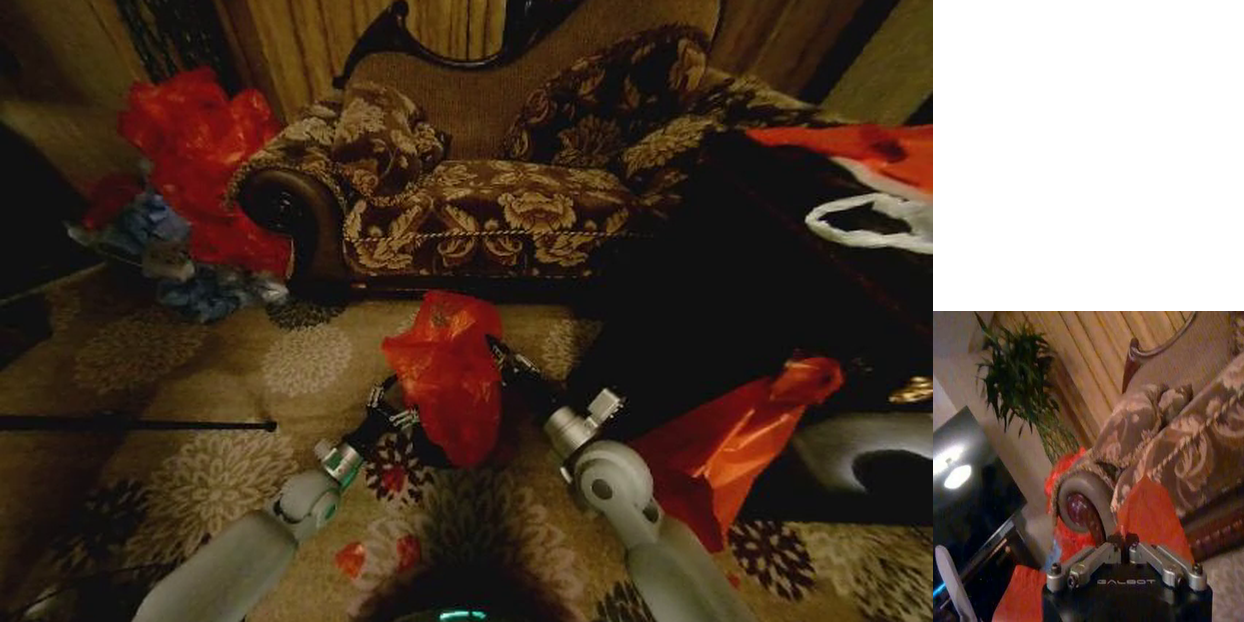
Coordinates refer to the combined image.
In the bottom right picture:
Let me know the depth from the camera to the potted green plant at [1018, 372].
1.92 m
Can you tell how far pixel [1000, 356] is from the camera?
1.93 m
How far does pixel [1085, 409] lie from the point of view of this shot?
2.59 m
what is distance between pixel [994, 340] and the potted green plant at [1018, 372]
0.30 m
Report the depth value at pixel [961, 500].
2.18 m
